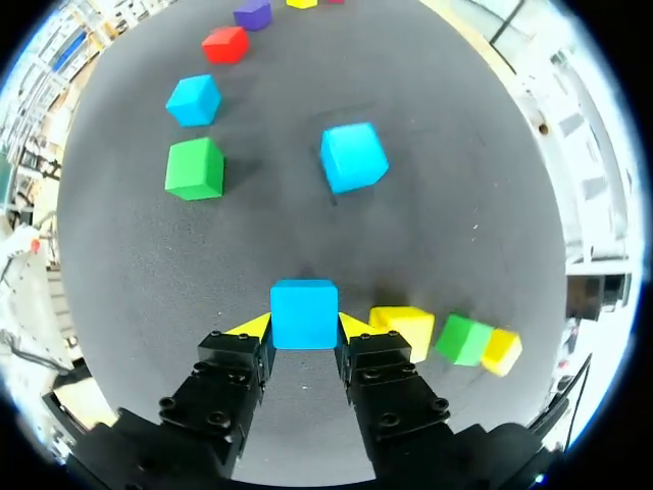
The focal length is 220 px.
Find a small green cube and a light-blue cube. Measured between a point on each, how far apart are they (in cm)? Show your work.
Small green cube: pixel (465, 339), depth ≈ 10.6 cm
Light-blue cube: pixel (304, 315), depth ≈ 8.8 cm
Difference across the image ≈ 11.2 cm
Depth difference = 10.6 − 8.8 = 1.8 cm
Distance = √(difference across the image² + depth difference²) = √(11.2² + 1.8²) = 11.3 cm
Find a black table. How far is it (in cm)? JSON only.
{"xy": [306, 224], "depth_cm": 13.5}
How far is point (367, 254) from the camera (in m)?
0.135
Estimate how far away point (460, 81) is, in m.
0.154
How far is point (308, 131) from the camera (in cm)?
14.0
